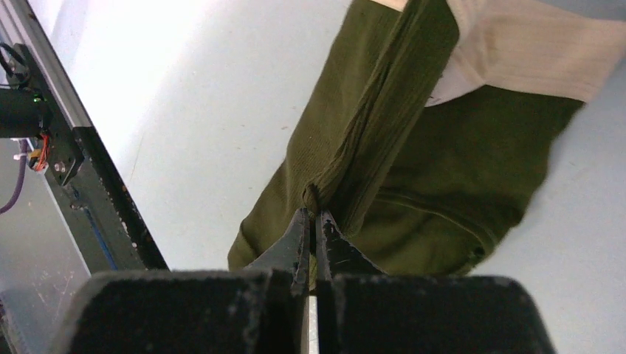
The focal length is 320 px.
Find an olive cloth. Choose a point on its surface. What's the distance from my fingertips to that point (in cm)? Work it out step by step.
Where the fingertips would meet: at (314, 215), depth ≈ 14.9 cm
Olive cloth: at (424, 176), depth ≈ 19.4 cm
Ahead = object depth - fingertip depth = 19.4 - 14.9 = 4.5 cm
Right of the fingertips ≈ 6.7 cm
Down from the fingertips ≈ -1.8 cm
Total distance = sqrt(ahead^2 + right^2 + down^2) = sqrt(4.5^2 + 6.7^2 + (-1.8)^2) = 8.3 cm
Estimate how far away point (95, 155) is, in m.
0.397
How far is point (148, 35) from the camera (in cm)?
31.0
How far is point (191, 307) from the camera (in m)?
0.032
